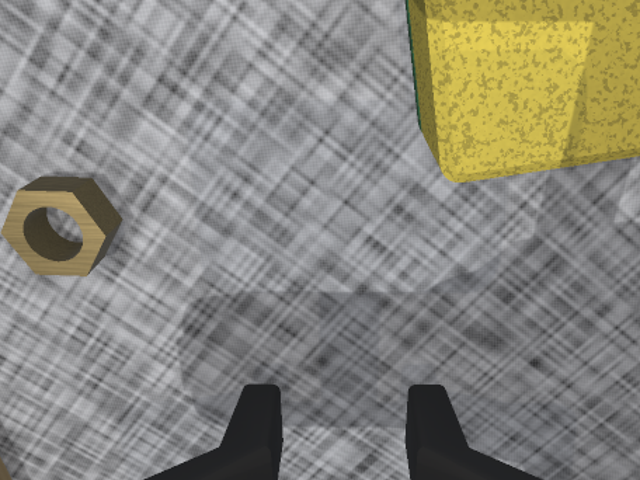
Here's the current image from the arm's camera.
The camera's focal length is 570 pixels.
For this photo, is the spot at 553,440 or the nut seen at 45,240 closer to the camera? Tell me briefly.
Closer: the nut seen at 45,240
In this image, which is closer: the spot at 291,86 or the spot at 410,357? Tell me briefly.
The spot at 291,86 sits closer.
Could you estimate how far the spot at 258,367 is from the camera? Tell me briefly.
Somewhere near 14.5cm.
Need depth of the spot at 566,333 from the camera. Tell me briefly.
Roughly 13.7cm from the viewpoint.
